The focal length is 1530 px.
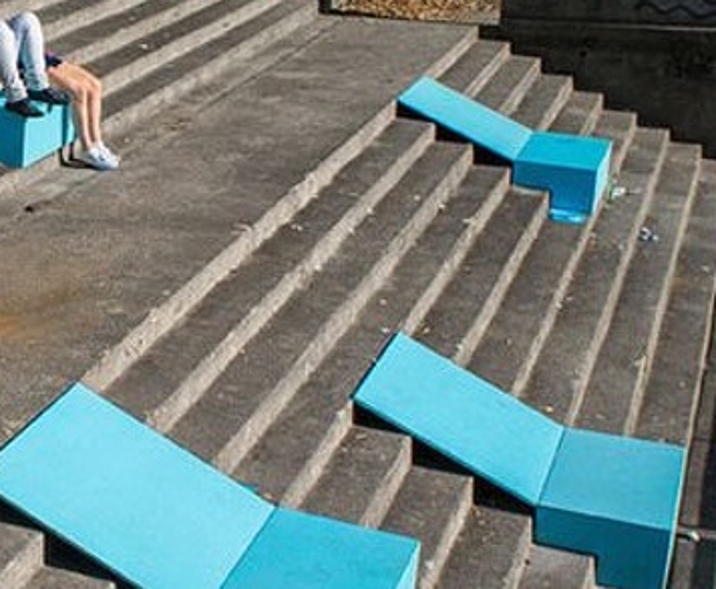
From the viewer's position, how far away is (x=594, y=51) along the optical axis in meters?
14.1

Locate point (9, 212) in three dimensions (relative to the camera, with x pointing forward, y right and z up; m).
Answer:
(8.41, -1.91, 0.45)

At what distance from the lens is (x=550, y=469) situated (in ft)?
24.0

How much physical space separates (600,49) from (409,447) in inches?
311

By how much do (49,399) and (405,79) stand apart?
6.23 m

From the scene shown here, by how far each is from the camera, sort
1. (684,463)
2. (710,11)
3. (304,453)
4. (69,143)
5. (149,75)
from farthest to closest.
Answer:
(710,11), (149,75), (69,143), (684,463), (304,453)

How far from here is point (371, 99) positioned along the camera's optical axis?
11.2m

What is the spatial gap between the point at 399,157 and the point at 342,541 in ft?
15.3

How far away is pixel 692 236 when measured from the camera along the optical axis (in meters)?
11.5

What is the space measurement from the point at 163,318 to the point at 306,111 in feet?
13.1

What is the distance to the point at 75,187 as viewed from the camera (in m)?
8.87

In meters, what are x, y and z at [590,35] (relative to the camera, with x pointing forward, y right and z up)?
(14.06, 2.15, 2.40)

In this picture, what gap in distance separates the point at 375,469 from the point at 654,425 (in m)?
2.21

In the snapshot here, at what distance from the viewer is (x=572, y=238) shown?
33.4 ft

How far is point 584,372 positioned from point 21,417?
3476 mm

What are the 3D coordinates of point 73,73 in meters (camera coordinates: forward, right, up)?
(9.32, -1.73, 1.35)

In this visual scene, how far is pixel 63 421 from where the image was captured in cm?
607

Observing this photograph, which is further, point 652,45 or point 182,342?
point 652,45

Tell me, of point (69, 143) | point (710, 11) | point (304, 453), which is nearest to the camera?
point (304, 453)

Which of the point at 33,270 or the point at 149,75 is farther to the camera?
the point at 149,75

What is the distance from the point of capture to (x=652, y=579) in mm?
6886

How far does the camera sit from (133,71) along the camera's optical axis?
11.1 meters

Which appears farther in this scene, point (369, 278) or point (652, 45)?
point (652, 45)
